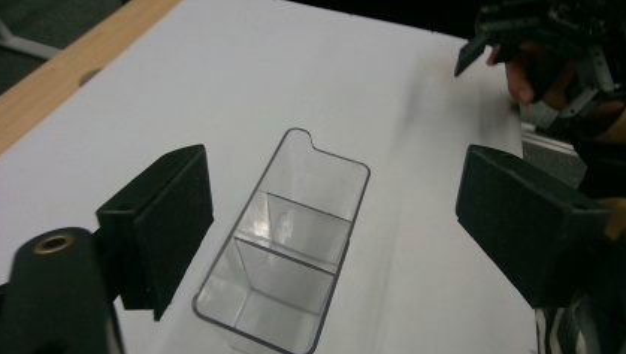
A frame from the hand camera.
Which is more close to camera, pixel (327, 14) or pixel (374, 287)? pixel (374, 287)
Give an estimate of the distance between pixel (377, 100) and pixel (148, 220). Report lengths in centimetres. Leave out the unit. 36.2
how far behind pixel (148, 220), depth-wise, is pixel (23, 229) (centimetres)? Leave out the unit. 20.8
How far off is pixel (377, 100) from whoever took this picture (centimetres)? Leave out the unit. 39.8
Figure out whether pixel (293, 257) or pixel (169, 103) is nearer the camera. pixel (293, 257)
